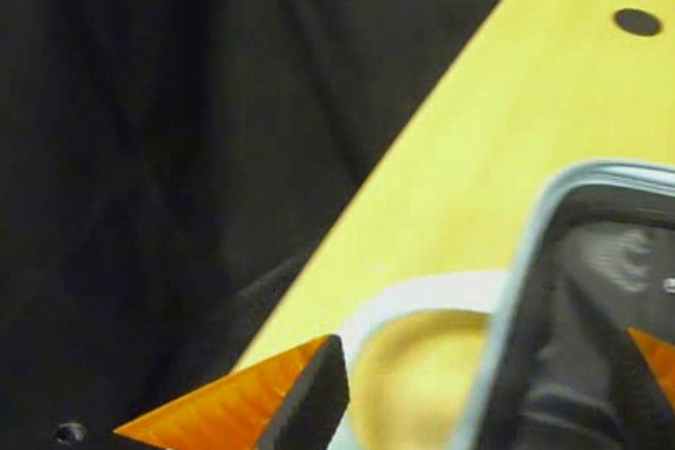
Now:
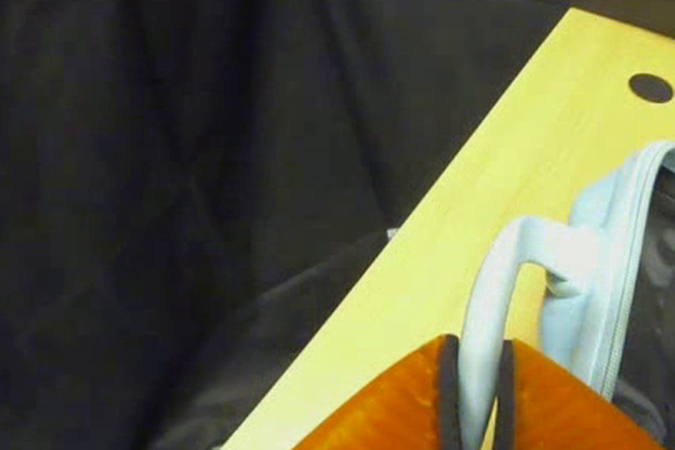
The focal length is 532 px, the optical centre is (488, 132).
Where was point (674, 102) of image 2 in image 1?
[664, 35]
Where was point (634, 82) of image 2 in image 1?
[618, 17]
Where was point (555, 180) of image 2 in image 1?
[545, 124]
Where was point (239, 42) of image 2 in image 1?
[185, 13]
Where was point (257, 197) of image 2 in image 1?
[220, 185]
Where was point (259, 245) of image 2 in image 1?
[228, 239]
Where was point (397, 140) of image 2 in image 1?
[366, 115]
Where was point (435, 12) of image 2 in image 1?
out of view
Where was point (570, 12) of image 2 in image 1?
out of view
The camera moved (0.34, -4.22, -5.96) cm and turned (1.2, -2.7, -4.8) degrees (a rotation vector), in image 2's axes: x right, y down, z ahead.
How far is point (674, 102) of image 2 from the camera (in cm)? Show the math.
Same point in image 1: (664, 35)
Lens distortion: too large to triangulate
Depth by eye ≈ 55.5 cm
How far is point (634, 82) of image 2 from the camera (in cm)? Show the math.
Same point in image 1: (618, 17)
Lens distortion: too large to triangulate
Depth by eye ≈ 57.6 cm
